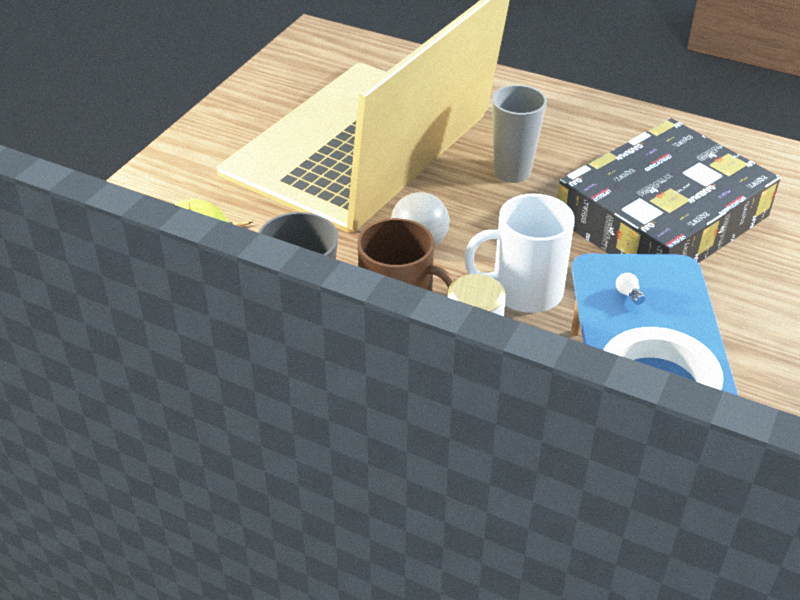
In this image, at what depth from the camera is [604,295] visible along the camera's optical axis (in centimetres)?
105.0

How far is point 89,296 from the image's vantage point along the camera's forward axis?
1.933 feet

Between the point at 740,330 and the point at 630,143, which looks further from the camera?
the point at 630,143

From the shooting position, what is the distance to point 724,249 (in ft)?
4.087

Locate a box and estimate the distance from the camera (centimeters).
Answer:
[668,195], 122.3 centimeters

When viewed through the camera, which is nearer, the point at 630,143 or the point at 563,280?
the point at 563,280

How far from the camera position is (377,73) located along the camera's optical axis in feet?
4.935

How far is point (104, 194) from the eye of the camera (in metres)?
0.544

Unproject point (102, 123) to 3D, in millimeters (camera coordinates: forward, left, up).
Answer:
(2554, 707, 420)

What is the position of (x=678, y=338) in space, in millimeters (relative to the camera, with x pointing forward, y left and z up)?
(973, -252, -35)

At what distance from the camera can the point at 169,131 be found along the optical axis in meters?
1.417

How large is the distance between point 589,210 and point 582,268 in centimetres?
16.9

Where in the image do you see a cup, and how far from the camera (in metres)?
(516,130), 1.277 metres

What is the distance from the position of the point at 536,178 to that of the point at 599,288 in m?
0.321

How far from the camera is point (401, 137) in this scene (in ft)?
4.088

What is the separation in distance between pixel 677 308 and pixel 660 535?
0.574 meters

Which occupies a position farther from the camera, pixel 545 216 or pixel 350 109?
pixel 350 109

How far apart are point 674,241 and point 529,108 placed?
0.269 m

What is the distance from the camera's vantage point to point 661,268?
3.545 ft
